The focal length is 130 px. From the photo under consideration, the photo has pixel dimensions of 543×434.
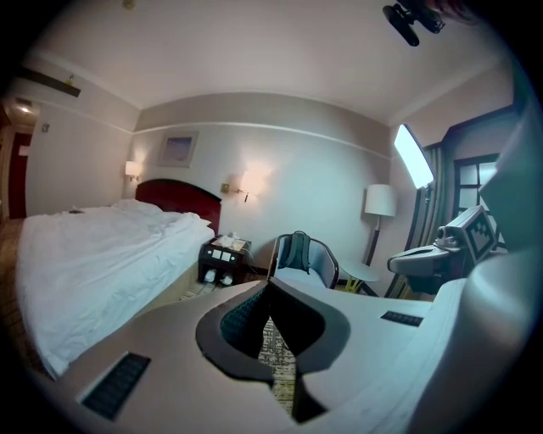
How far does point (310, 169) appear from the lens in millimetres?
1691

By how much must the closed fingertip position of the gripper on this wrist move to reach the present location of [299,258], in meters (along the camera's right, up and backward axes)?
(0.375, -0.477, -1.374)

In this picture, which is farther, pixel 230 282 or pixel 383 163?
pixel 383 163

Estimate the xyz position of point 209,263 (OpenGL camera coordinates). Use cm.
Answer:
(-67.6, -57.0, -137.1)

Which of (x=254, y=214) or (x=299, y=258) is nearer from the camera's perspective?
(x=299, y=258)

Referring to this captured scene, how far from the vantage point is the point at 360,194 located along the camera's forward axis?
1678mm

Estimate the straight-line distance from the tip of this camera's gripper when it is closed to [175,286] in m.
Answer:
1.384

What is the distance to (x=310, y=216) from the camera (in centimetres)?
175.5

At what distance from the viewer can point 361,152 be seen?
63.30 inches

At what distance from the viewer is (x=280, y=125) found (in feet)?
5.426

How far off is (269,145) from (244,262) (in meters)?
1.620

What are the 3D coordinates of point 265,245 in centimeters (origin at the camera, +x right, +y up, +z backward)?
(-3.3, -45.3, -183.8)

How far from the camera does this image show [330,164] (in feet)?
5.467

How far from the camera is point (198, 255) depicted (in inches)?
54.59

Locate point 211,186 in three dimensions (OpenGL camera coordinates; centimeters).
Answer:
(-82.6, 40.9, -180.4)

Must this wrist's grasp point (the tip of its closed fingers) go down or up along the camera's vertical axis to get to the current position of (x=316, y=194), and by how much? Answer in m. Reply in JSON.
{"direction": "up", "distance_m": 0.331}

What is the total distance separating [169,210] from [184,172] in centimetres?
69.5

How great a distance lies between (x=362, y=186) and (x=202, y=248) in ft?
7.778

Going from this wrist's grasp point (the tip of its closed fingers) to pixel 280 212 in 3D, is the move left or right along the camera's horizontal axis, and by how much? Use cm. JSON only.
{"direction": "right", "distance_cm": 17.3}

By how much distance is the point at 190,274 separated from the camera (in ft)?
4.076

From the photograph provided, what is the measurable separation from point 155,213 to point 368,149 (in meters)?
3.333

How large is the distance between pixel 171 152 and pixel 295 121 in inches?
82.22

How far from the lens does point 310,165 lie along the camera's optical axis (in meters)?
1.687

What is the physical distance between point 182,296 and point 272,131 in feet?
7.779

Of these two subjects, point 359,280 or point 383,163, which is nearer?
point 359,280
